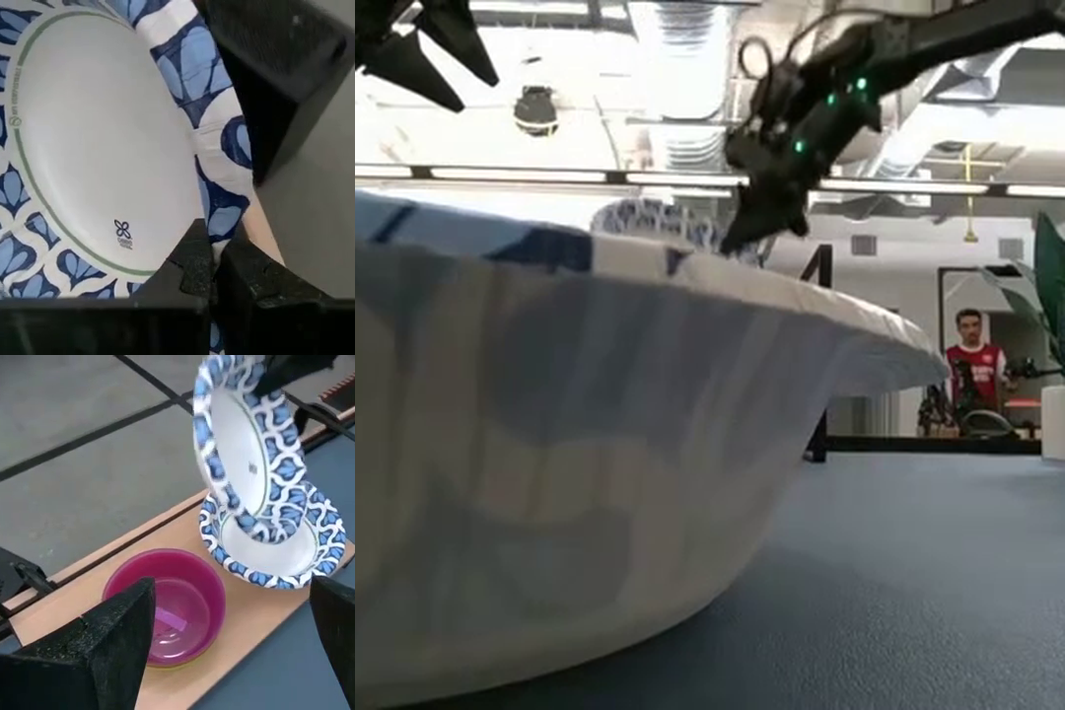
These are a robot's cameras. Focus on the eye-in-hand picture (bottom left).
- What's the distance from my viewpoint to the magenta bowl at (167,610)?
- About 13.3 inches.
- Check whether the magenta bowl at (167,610) lies right of the TCP. Answer yes or no.
- No.
